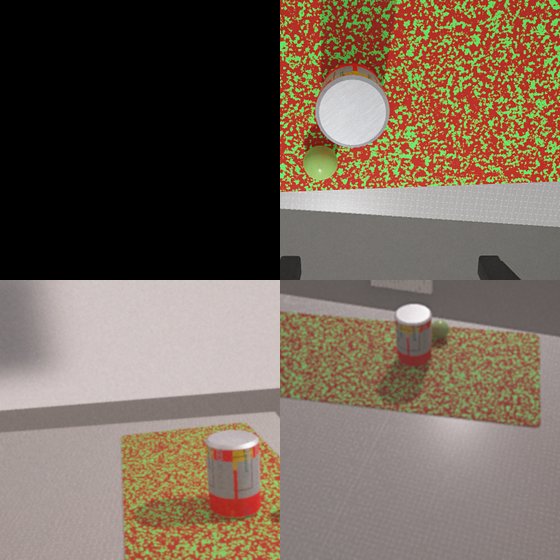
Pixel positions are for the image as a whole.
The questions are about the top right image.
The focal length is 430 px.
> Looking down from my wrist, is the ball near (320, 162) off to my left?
yes
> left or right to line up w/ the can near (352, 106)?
Hmm, left.
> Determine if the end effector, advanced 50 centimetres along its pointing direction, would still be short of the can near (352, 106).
no
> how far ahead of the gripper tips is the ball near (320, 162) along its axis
Estimated 34.5 centimetres.
